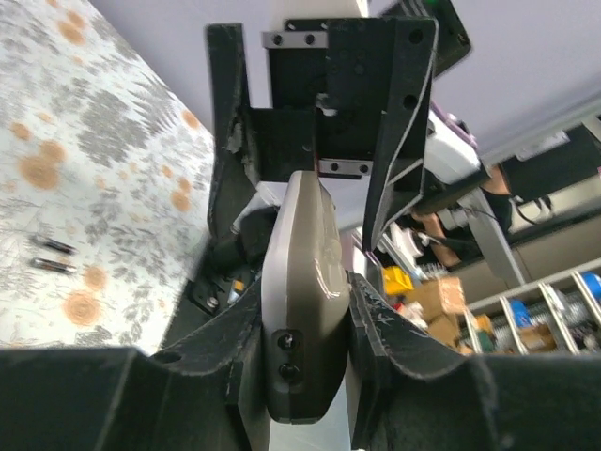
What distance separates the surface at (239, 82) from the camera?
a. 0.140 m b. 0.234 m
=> b
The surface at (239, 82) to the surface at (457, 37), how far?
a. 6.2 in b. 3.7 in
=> a
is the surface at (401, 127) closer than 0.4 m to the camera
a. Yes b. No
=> a
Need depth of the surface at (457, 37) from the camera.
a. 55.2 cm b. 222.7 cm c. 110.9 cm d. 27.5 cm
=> d
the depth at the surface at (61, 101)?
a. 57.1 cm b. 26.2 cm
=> a
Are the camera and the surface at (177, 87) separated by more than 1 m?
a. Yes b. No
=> b
